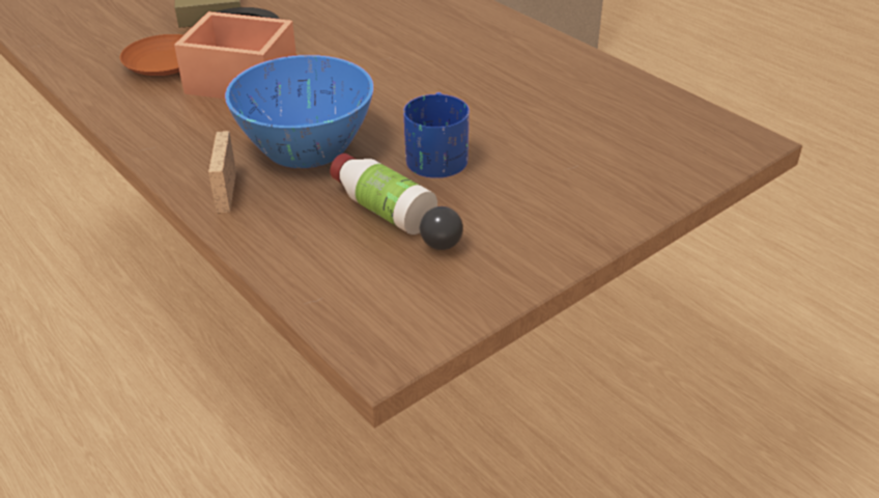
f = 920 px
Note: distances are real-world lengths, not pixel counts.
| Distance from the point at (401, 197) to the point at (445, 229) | 5.8 cm |
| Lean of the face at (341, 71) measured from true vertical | 16 degrees |
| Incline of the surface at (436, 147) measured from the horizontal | 90 degrees |
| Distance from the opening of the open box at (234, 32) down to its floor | 5.9 cm |
